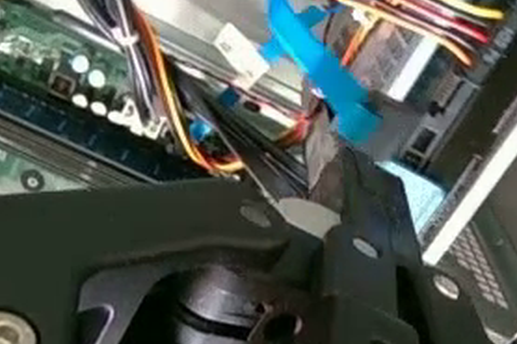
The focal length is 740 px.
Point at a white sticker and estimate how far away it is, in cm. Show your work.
Pixel: (244, 56)
Edge pixels: (223, 28), (258, 81)
Size in the image = sqrt((258 - 223)^2 + (81 - 28)^2) = 64 px
Actual size ≈ 2.6 cm
Depth = focal length * actual size / size in the image = 740 * 2.6 / 64 = 30.1 cm
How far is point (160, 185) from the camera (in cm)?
11.1
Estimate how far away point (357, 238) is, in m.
0.134
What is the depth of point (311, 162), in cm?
29.7
